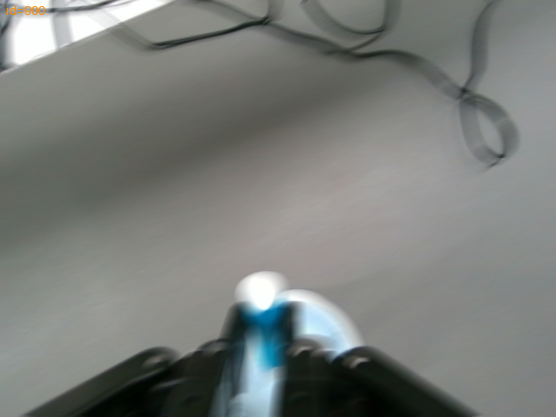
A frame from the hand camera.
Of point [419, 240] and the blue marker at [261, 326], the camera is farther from point [419, 240].
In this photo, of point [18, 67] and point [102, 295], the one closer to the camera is point [102, 295].
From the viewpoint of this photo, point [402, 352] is 29 centimeters away.
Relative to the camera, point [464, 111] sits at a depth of 34 centimeters.
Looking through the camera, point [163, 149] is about 34 centimeters away.
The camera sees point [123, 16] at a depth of 38 centimeters.
